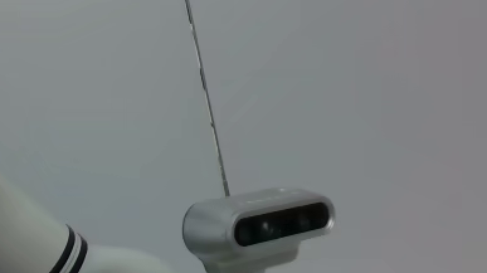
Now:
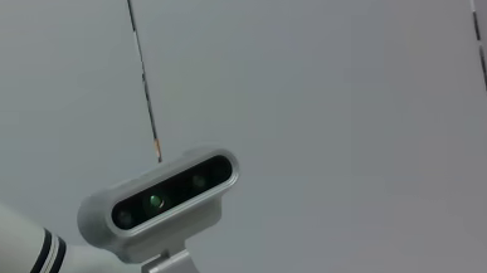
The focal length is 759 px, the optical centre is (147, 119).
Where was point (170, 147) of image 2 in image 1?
[228, 141]
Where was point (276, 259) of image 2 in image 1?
[337, 256]
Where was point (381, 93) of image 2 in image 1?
[446, 83]
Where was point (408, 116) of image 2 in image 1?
[475, 106]
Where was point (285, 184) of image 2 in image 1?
[345, 177]
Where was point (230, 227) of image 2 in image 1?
hidden
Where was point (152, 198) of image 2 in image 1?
moved
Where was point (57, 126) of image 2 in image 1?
[111, 119]
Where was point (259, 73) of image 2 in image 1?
[318, 63]
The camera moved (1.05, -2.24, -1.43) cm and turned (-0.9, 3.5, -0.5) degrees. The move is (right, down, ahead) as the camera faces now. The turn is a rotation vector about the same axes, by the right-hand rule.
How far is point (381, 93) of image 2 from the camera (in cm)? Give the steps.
Same point in image 1: (446, 83)
Lens distortion: small
Corrected for the turn = (446, 83) rotated by (0.9, -3.5, 0.5) degrees = (394, 74)
Shift in y = 74 - 93 = -19 px
Pixels from centre = 74 - 119 = -45 px
Depth = (focal length · move down - pixels from centre · move ahead) / shift = (759 · (-2.24) - (-45) · (-1.43)) / (-19) = (-1700.16 - 64.35) / (-19) = -1764.51 / (-19) = 92.9 cm
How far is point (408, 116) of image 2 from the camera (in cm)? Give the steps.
Same point in image 1: (475, 106)
Lens distortion: small
Corrected for the turn = (475, 106) rotated by (0.9, -3.5, 0.5) degrees = (422, 97)
Shift in y = 97 - 116 = -19 px
Pixels from centre = 97 - 119 = -22 px
Depth = (focal length · move down - pixels from centre · move ahead) / shift = (759 · (-2.24) - (-22) · (-1.43)) / (-19) = (-1700.16 - 31.46) / (-19) = -1731.62 / (-19) = 91.1 cm
